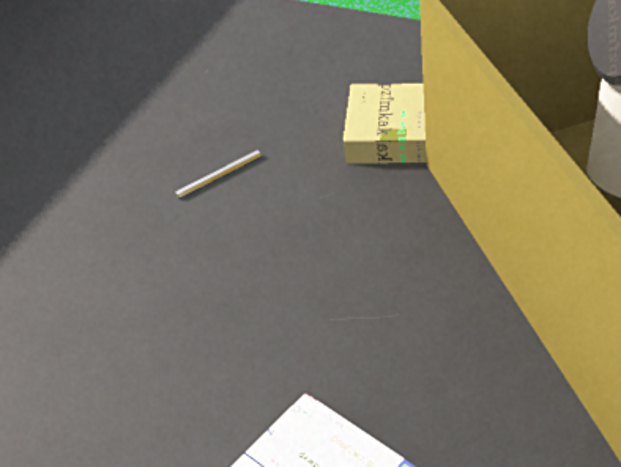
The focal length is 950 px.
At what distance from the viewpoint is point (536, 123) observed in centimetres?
57.9

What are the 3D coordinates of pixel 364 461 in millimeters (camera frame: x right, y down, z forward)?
(35, 141, 598)

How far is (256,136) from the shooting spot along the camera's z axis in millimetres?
875

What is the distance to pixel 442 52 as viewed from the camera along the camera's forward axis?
693 mm

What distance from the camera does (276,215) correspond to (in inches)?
31.38

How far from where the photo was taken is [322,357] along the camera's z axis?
686 millimetres

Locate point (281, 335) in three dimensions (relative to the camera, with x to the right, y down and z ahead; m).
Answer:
(-0.020, 0.074, 0.706)

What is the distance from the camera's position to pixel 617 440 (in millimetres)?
591

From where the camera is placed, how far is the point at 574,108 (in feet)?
2.68

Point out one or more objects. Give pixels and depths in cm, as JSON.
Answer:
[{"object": "box", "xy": [385, 123], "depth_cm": 82.5}]

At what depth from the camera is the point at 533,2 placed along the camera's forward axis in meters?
0.73
